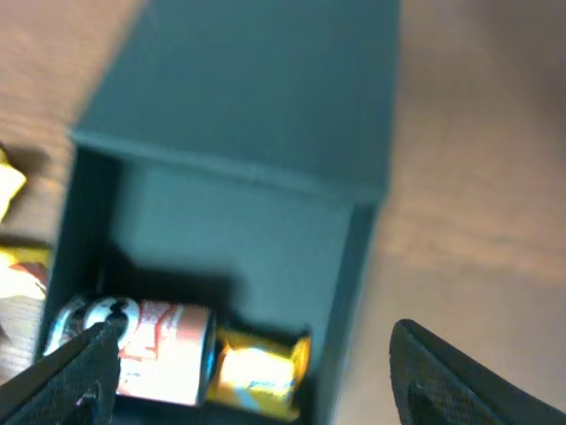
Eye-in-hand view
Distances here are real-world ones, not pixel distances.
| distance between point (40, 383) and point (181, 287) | 24.9 centimetres |
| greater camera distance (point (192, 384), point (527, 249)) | point (527, 249) |
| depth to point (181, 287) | 30.8 centimetres |
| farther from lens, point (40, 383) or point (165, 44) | point (165, 44) |
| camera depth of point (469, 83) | 31.3 centimetres |
